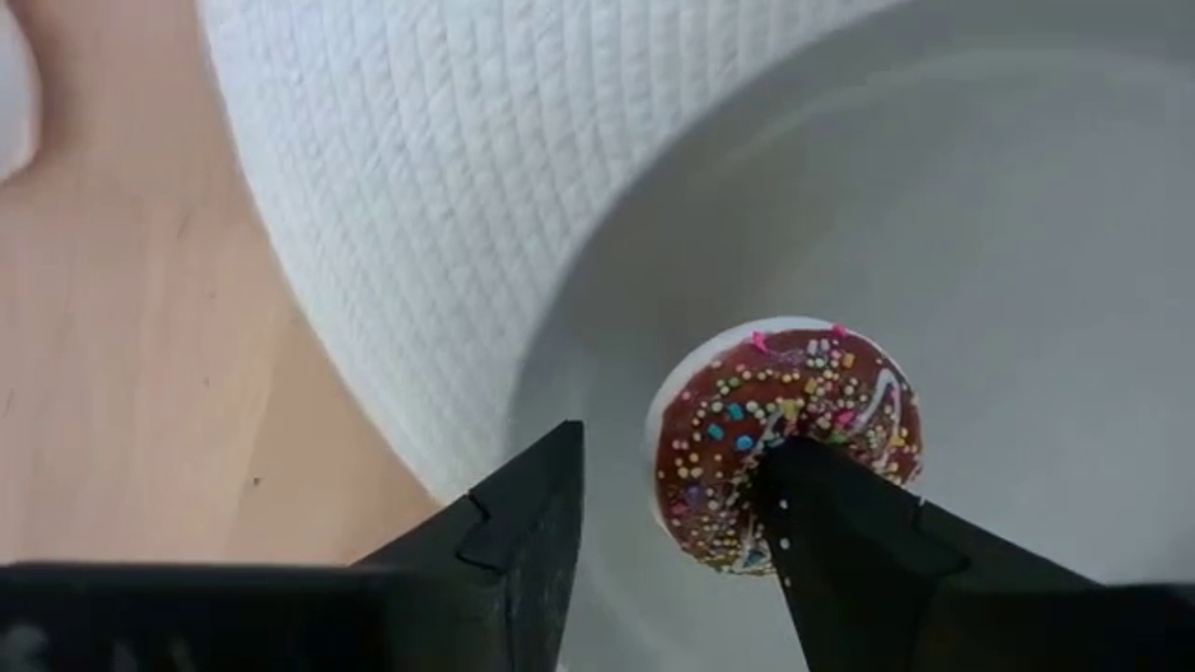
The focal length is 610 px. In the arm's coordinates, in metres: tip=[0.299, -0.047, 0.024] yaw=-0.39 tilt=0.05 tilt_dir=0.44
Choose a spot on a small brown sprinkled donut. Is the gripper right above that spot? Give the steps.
Small brown sprinkled donut: pixel (717, 434)
Going straight down, the gripper lands at: (658, 447)
Error right in the picture ~ 0.007 m
Error up in the picture ~ 0.008 m
Picture right, in the arm's axes = (cos(yaw), sin(yaw)) = (cos(-0.39), sin(-0.39)) = (0.925, -0.380)
Picture up, in the arm's axes = (-sin(yaw), cos(yaw)) = (0.380, 0.925)
Move = error right * picture right + error up * picture up = 0.007 * (0.925, -0.380) + 0.008 * (0.380, 0.925) = (0.010, 0.005) m
Target = tip + move = (0.299, -0.047) + (0.010, 0.005) = (0.309, -0.042) m
Distance to move = sqrt(0.010**2 + 0.005**2) = 0.011 m
Lined up (within 0.02 m)? 0.011 < 0.02, so yes
